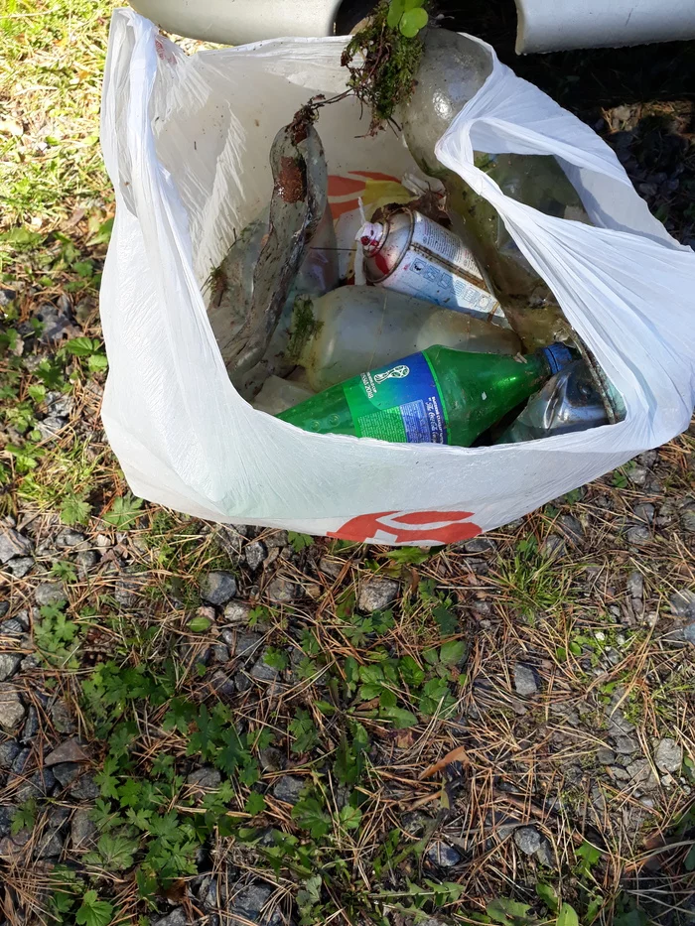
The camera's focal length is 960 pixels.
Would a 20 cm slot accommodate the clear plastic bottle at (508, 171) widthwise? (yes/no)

yes

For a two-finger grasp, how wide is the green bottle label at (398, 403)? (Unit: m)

About 0.075 m, judging by the image.

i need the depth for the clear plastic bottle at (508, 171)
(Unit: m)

I'd estimate 0.768 m.

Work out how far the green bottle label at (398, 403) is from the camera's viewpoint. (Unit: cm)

It's 69.1 cm away.

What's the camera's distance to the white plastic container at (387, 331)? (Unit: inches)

Roughly 30.6 in.

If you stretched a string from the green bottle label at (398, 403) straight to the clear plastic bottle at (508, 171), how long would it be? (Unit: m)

0.226 m or so.

